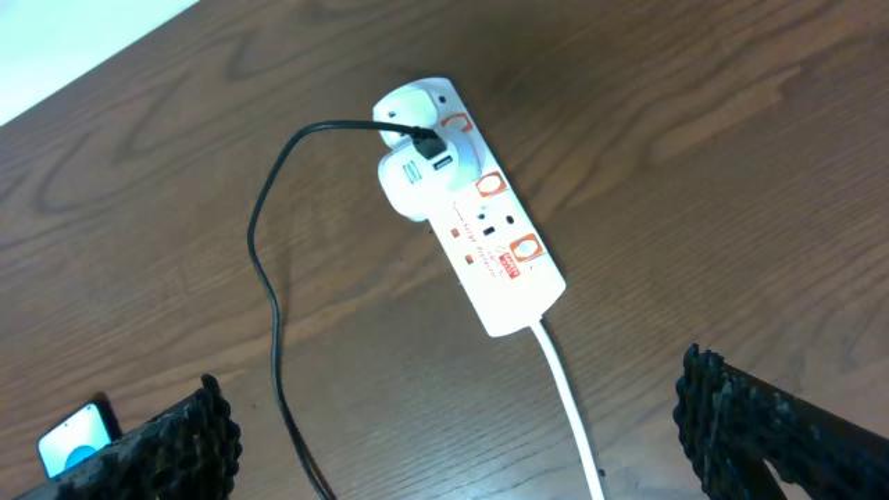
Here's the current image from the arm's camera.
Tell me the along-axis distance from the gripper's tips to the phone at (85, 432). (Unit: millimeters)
approximately 214 mm

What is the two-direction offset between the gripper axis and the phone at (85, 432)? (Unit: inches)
12.3 in left, 9.4 in down

